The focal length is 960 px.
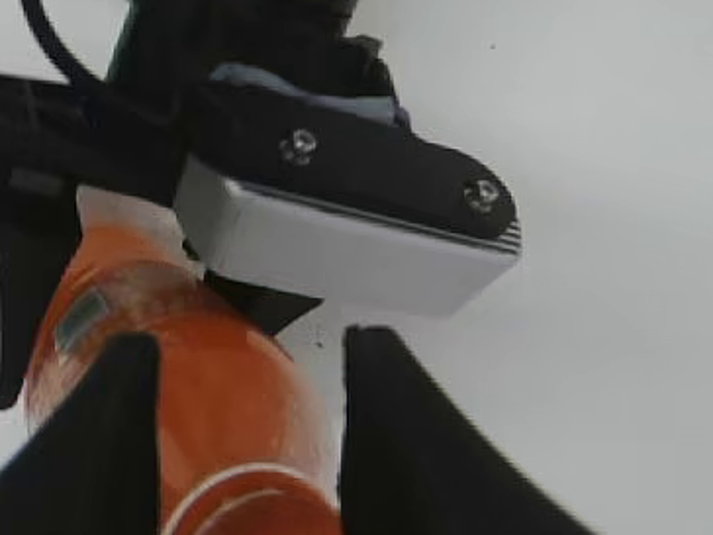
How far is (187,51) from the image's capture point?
27.2cm

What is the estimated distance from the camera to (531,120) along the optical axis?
46.4 centimetres

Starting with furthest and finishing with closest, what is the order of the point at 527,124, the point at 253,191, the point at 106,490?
the point at 527,124
the point at 253,191
the point at 106,490

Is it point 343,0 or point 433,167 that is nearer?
point 433,167

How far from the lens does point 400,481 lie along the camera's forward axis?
3.45 inches

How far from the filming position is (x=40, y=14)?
11.39 inches

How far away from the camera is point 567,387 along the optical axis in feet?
1.598

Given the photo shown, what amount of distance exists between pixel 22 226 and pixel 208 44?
0.081m

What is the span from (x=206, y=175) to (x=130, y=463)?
0.405 feet

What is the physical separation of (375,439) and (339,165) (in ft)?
0.410

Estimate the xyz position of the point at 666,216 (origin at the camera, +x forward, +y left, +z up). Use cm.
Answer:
(49.1, -15.2, 2.6)

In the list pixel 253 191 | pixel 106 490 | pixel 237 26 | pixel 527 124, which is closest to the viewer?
pixel 106 490

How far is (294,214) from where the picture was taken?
0.207m

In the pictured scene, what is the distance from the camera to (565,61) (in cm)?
46.3

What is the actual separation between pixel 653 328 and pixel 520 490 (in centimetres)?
43.2

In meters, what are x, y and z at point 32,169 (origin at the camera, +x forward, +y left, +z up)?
(0.285, 0.099, 0.030)

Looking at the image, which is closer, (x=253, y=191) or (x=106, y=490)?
(x=106, y=490)

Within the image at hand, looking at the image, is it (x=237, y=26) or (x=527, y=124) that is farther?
(x=527, y=124)

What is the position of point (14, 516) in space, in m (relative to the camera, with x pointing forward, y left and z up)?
(0.078, 0.028, -0.020)

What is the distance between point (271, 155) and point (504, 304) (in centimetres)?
28.2

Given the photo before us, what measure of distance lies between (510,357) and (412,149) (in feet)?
0.863

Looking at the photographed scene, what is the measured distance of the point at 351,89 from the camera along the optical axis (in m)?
0.264

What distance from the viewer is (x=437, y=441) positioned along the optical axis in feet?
0.302
